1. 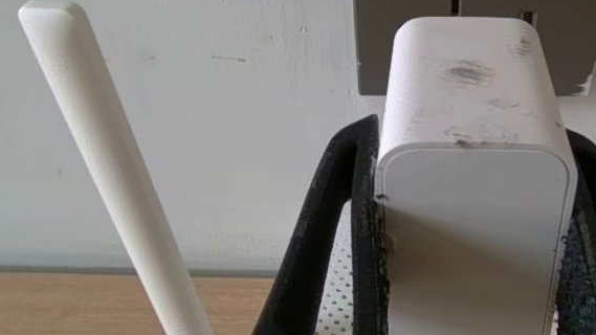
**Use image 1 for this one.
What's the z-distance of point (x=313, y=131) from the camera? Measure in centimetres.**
about 26.9 centimeters

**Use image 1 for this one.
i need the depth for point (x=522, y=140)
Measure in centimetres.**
about 9.4 centimeters

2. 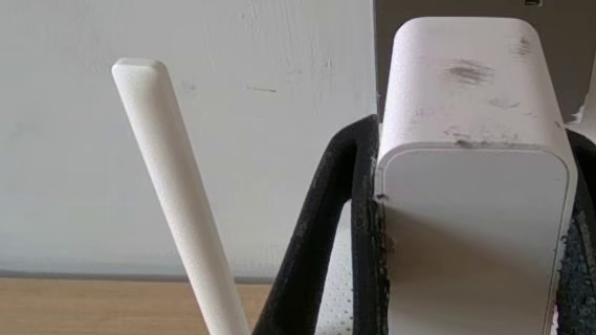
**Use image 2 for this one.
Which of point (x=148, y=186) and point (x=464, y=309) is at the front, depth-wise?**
point (x=464, y=309)

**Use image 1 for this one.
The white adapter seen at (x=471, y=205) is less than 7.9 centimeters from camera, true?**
no

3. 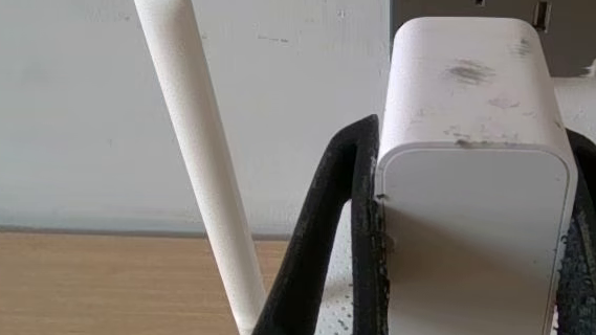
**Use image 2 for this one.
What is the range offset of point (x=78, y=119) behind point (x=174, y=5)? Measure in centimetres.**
about 4.2 centimeters

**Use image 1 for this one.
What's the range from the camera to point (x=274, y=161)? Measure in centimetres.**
about 28.3 centimeters

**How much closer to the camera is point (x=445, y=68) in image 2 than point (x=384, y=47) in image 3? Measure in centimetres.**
16.4 centimeters

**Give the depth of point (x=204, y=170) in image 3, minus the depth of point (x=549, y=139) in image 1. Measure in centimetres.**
11.7 centimeters

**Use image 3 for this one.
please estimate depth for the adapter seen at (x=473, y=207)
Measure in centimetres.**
about 10.1 centimeters

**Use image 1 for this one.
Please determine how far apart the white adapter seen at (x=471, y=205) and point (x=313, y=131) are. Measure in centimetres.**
about 17.2 centimeters

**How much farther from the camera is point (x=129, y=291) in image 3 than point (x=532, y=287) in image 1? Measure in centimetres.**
22.4 centimeters

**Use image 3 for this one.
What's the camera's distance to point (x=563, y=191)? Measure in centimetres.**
about 9.6 centimeters

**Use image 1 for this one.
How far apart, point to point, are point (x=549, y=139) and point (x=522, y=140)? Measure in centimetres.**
about 0.4 centimeters

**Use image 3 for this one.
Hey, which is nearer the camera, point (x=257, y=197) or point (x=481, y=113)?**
point (x=481, y=113)

